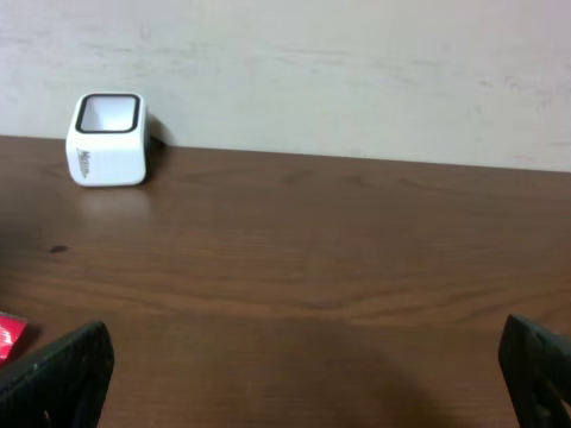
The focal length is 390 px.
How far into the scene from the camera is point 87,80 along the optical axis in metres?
0.554

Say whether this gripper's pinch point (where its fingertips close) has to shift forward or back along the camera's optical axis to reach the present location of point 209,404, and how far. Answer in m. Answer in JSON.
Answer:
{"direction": "forward", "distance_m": 0.158}

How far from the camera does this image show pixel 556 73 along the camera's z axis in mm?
528

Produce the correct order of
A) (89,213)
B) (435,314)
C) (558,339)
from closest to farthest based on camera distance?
(558,339) → (435,314) → (89,213)

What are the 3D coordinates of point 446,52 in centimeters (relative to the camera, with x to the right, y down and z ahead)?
(22.2, -22.1, 51.8)

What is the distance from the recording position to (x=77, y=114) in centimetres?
48.0

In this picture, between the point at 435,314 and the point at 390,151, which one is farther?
the point at 390,151

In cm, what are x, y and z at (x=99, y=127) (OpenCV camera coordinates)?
(-22.7, -10.6, 47.9)

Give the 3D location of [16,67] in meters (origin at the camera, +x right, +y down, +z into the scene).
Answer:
(-0.376, -0.206, 0.549)

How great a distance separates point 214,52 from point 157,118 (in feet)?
0.433

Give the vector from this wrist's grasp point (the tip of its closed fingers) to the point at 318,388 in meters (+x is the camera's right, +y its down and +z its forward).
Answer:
(0.020, 0.087, 0.172)

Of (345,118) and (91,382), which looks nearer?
(91,382)

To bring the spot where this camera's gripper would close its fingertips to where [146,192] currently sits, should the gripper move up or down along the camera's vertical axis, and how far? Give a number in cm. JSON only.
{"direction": "up", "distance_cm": 6.2}

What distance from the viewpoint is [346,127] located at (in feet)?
1.892

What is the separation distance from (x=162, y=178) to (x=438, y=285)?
362 mm

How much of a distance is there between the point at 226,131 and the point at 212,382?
0.401m

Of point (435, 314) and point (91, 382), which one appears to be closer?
point (91, 382)

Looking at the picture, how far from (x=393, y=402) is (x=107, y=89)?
539 millimetres

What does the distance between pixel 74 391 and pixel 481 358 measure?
0.983 feet

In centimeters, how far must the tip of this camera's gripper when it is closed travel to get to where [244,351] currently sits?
21.0

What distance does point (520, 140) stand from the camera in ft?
1.906

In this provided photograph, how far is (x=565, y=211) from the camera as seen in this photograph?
50.3 cm

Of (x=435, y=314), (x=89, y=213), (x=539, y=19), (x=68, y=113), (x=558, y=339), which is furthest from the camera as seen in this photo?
(x=68, y=113)

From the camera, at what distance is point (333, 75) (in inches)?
21.15

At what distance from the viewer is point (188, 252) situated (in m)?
0.386

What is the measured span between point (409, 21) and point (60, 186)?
494mm

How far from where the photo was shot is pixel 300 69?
1.754ft
